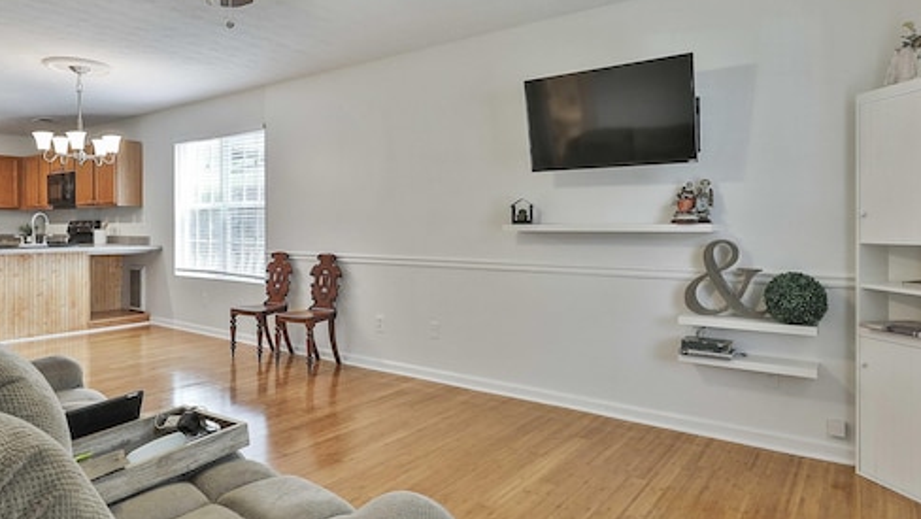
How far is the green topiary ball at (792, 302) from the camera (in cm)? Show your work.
Edges: (763, 298), (828, 298)
Physical size ≈ 32.6 cm
Size in the image = 828 - 763 = 65 px
Focal length ≈ 590 px
Depth = focal length · physical size / size in the image = 590 · 32.6 / 65 = 295.9 cm
